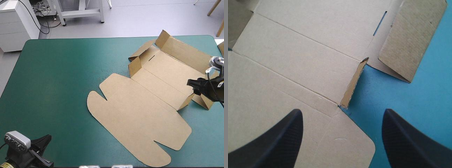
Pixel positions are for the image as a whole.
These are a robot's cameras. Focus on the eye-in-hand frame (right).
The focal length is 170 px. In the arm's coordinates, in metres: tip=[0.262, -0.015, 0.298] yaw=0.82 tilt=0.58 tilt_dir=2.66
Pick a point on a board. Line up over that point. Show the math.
Board: pixel (298, 52)
Going straight down, the gripper lands at: (358, 114)
Error right in the picture ≈ -0.131 m
Error up in the picture ≈ 0.128 m
Picture right, in the arm's axes = (cos(yaw), sin(yaw)) = (cos(0.82), sin(0.82)) = (0.682, 0.731)
Picture up, in the arm's axes = (-sin(yaw), cos(yaw)) = (-0.731, 0.682)
Move = error right · picture right + error up · picture up = -0.131 · (0.682, 0.731) + 0.128 · (-0.731, 0.682) = (-0.183, -0.008) m
Target = tip + move = (0.262, -0.015) + (-0.183, -0.008) = (0.079, -0.023) m
Length of the move = √((-0.183)² + (-0.008)²) = 0.183 m
Already lined up (within 0.02 m)? 0.183 ≥ 0.02, so no
